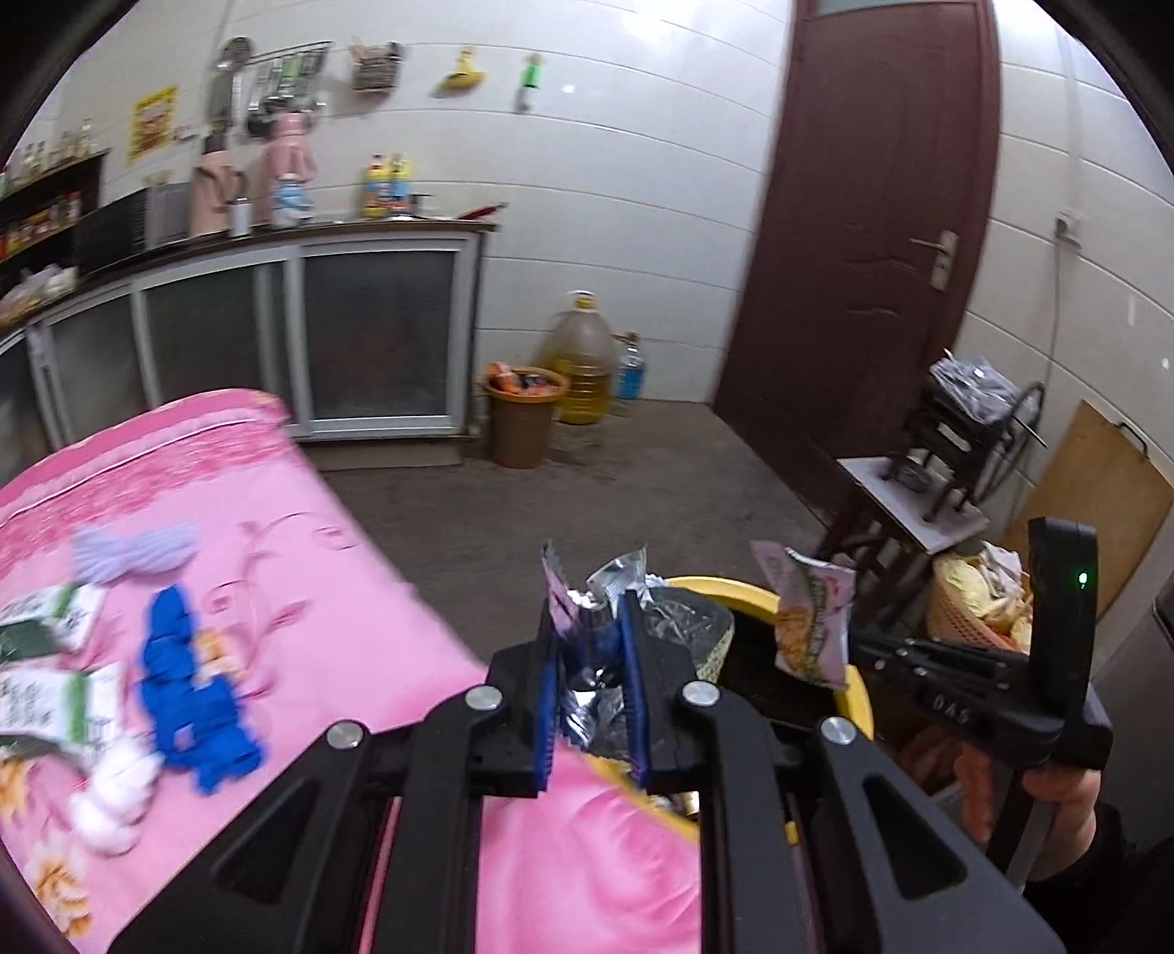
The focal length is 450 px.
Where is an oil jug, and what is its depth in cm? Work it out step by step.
Position in the image: (584, 359)
Edges: (557, 316), (602, 416)
Apparent size = sqrt((602 - 557)^2 + (416 - 316)^2) = 110 px
Real size ≈ 43.3 cm
Distance = focal length * real size / apparent size = 450 * 43.3 / 110 = 177.1 cm
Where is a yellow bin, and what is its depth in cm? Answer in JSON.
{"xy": [861, 709], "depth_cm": 31.4}
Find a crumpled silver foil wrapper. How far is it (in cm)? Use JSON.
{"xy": [592, 646], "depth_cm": 10.7}
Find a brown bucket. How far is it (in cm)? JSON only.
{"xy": [522, 418], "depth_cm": 133.1}
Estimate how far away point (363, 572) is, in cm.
31.9
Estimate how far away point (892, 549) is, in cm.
113.2
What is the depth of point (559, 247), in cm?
154.8
